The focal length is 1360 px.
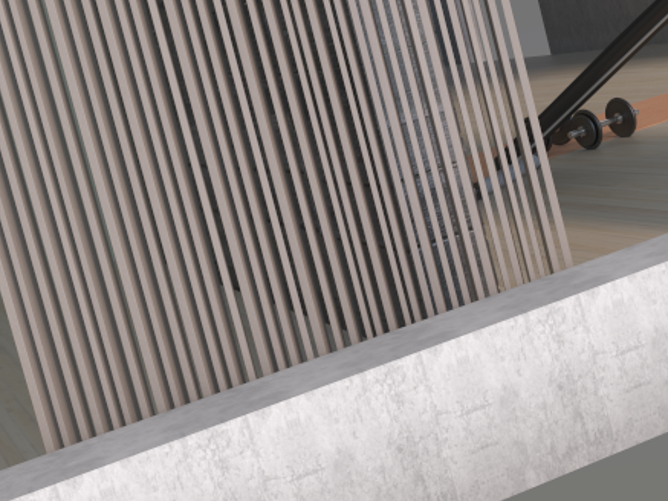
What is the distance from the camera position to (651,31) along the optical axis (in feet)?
15.9

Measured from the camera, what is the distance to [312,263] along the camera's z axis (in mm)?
3854

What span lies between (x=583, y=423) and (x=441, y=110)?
3.05 feet

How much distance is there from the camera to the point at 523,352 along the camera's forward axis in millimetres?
2493

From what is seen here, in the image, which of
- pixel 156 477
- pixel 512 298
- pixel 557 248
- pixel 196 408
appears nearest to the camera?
pixel 156 477

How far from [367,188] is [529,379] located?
0.93 metres

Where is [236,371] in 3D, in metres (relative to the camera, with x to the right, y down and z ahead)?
(-0.18, 0.22, 2.51)

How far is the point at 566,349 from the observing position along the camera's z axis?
8.29 feet

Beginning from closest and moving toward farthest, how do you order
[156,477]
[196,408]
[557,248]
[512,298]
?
1. [156,477]
2. [196,408]
3. [512,298]
4. [557,248]

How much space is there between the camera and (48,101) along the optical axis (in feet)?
7.75

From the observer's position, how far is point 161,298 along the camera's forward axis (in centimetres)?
250

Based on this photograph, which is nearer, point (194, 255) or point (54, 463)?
point (54, 463)

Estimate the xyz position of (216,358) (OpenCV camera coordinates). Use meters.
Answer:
(-0.22, 0.20, 2.49)

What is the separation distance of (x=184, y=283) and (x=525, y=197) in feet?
2.33

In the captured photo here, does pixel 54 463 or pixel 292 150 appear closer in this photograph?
pixel 54 463

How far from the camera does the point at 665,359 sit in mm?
2608

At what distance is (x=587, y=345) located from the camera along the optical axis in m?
2.54

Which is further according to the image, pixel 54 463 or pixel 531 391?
pixel 531 391

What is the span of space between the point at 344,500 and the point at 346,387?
0.64 ft

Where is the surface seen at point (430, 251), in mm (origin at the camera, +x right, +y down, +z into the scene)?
(185, 0, 2637)

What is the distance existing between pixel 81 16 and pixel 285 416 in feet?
2.60

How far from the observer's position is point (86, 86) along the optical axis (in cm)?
240

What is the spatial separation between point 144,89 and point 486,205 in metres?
0.72
